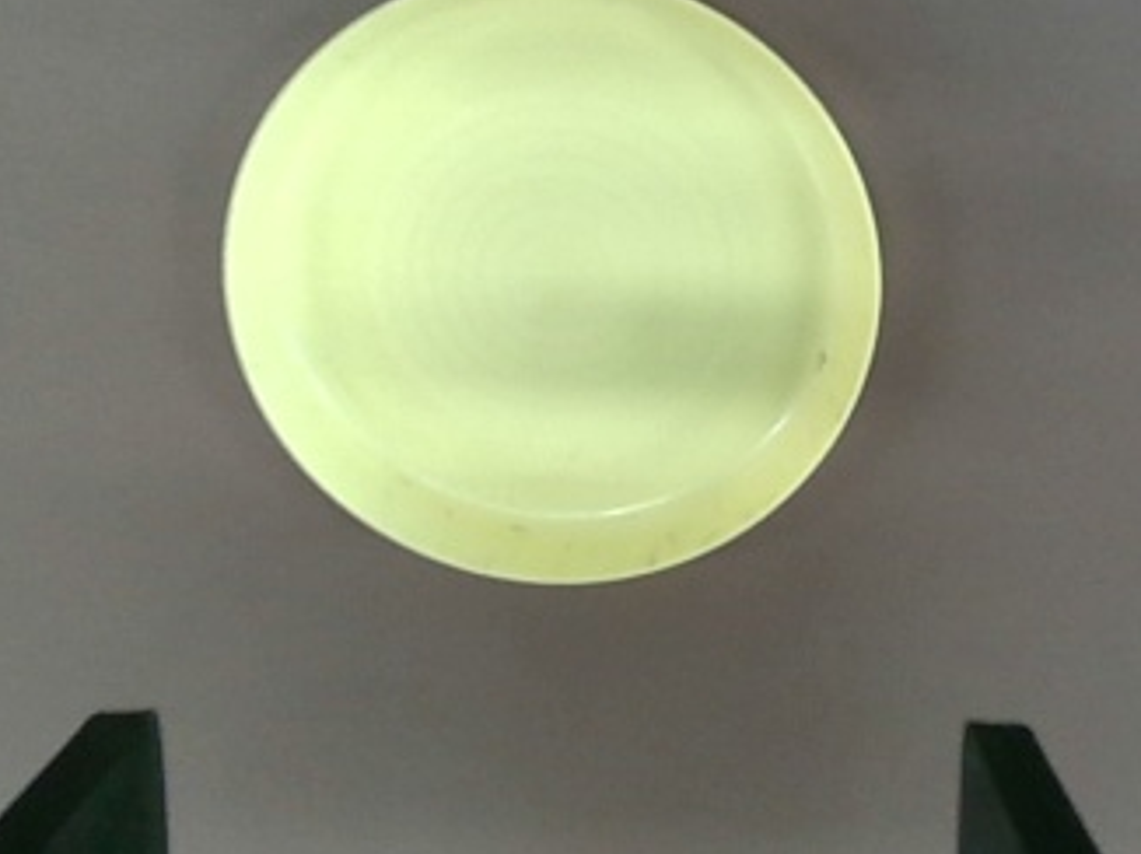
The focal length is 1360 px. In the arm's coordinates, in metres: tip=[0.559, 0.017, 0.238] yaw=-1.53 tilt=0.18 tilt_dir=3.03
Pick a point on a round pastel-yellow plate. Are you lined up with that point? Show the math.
Round pastel-yellow plate: pixel (558, 250)
Where the gripper would land: (639, 220)
Gap right in the image ~ -0.024 m
Gap up in the image ~ -0.009 m
Image right, in the arm's axes = (cos(yaw), sin(yaw)) = (cos(-1.53), sin(-1.53)) = (0.041, -0.999)
Image up, in the arm's axes = (-sin(yaw), cos(yaw)) = (0.999, 0.041)
Move = gap right * image right + gap up * image up = -0.024 * (0.041, -0.999) + (-0.009) * (0.999, 0.041) = (-0.010, 0.024) m
Goal = tip + move = (0.559, 0.017) + (-0.010, 0.024) = (0.549, 0.041) m
Distance to move = sqrt((-0.010)**2 + 0.024**2) = 0.026 m
Lined up (within 0.02 m)? 0.026 >= 0.02, so no
